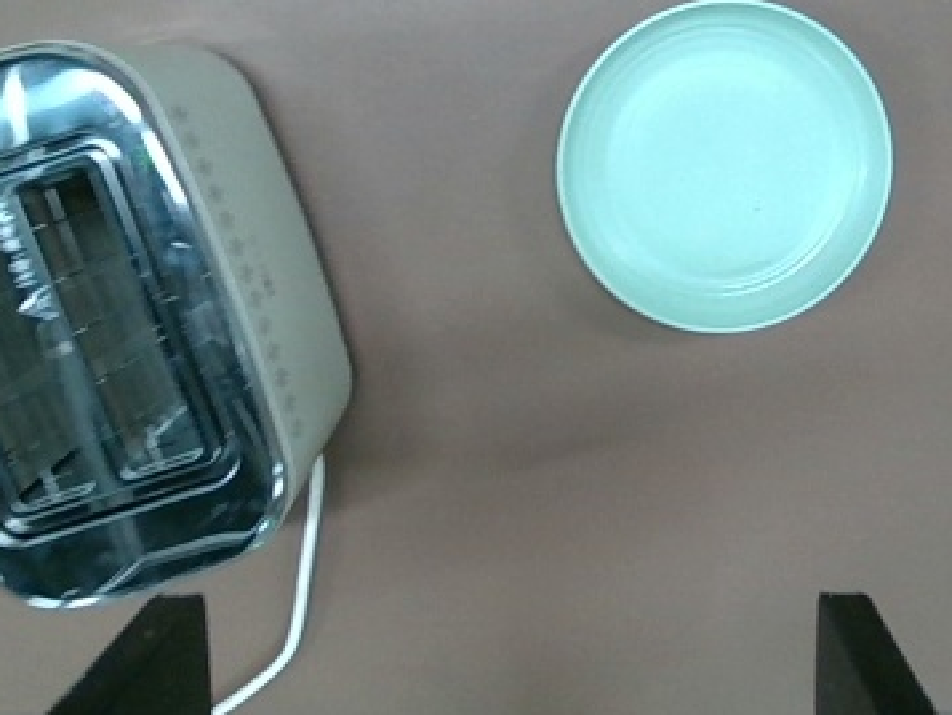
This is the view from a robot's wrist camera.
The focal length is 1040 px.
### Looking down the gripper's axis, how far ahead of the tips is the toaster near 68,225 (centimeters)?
about 29.4 cm

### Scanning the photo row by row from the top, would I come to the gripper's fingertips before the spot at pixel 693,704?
yes

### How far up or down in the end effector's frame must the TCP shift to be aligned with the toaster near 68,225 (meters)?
up: 0.036 m

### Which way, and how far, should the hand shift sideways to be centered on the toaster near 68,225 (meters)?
left: 0.217 m

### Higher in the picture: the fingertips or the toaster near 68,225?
the toaster near 68,225

